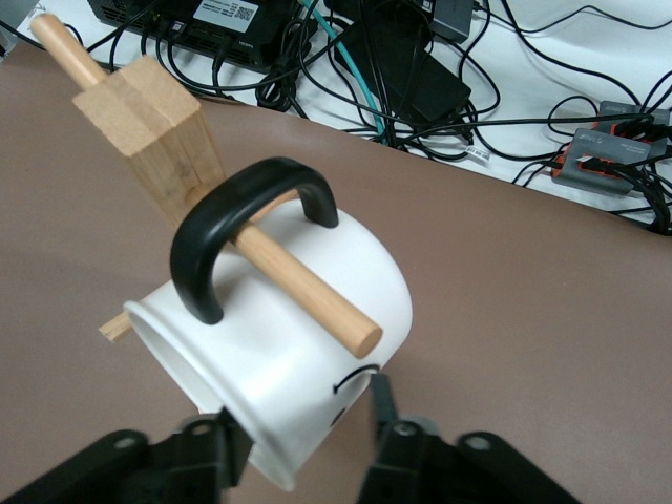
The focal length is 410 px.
(1) Based on this photo, what's the distance between the surface at (x=47, y=287) and the wooden peg at (x=299, y=284)?
[A] 434 mm
[B] 110 mm
[C] 218 mm
[D] 55 mm
Solution: [A] 434 mm
(2) What's the depth to the wooden peg at (x=299, y=284)?
[A] 108 mm
[B] 171 mm
Solution: [A] 108 mm
(3) The surface at (x=362, y=489): less than 130 mm from camera?
[A] Yes
[B] No
Solution: [A] Yes
(4) what depth is the surface at (x=312, y=355) at
[A] 138 mm
[B] 92 mm
Solution: [A] 138 mm
(5) From this vantage point, how far off is the surface at (x=479, y=298)?
[A] 782 mm
[B] 2287 mm
[C] 457 mm
[D] 1338 mm
Solution: [C] 457 mm
(6) Not the pixel distance, the real one: how far is the surface at (x=479, y=298) from the surface at (x=359, y=64)?
[A] 331 mm
[B] 508 mm
Solution: [A] 331 mm
